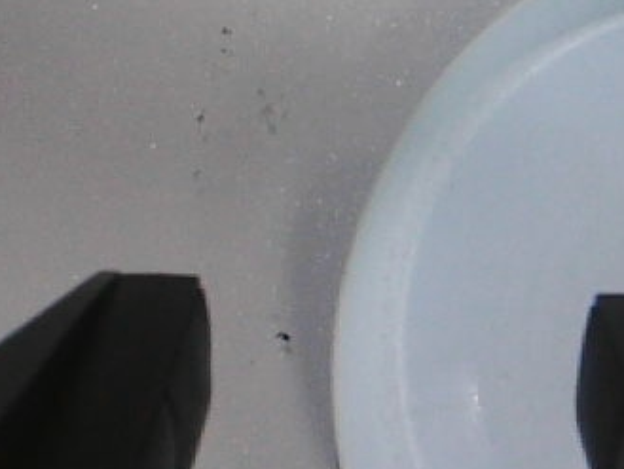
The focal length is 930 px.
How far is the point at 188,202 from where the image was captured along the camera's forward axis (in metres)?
0.22

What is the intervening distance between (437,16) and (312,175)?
4.7cm

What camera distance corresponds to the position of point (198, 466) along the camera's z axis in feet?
0.72

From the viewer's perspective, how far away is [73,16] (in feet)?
0.72

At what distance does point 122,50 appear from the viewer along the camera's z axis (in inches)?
8.59

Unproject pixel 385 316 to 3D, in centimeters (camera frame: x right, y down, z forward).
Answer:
(1.7, 1.9, 21.5)

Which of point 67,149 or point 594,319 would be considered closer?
point 594,319

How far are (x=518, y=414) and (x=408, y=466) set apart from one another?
27 mm

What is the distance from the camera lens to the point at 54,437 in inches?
3.54

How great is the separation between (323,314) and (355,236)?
0.063 feet

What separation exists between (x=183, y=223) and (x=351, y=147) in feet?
0.14

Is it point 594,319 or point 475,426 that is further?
point 475,426

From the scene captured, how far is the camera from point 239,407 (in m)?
0.22

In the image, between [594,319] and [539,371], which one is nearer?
[594,319]

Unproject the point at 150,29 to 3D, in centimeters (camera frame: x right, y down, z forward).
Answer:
(-3.7, -4.8, 21.7)

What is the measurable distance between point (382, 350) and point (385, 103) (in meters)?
0.06

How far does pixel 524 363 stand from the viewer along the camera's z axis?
0.696ft

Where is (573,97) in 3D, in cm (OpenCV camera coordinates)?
(6.0, -3.1, 20.8)

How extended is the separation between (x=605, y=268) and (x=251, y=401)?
0.09 meters

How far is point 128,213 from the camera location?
0.721 feet

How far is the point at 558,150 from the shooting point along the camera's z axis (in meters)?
0.21
